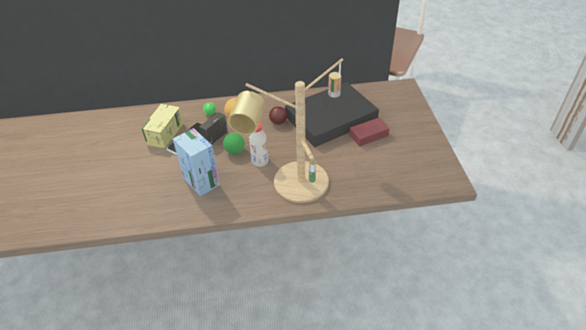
The estimated distance from the box at pixel (333, 114) to the spot at pixel (193, 163) is 0.50 metres.
The camera is separated from the battery at pixel (334, 84) by 1.29 metres.
A straight line from the spot at pixel (282, 109) to the spot at pixel (327, 114) would be 0.15 metres long.
The ball at pixel (278, 115) sits 1.54 metres from the camera.
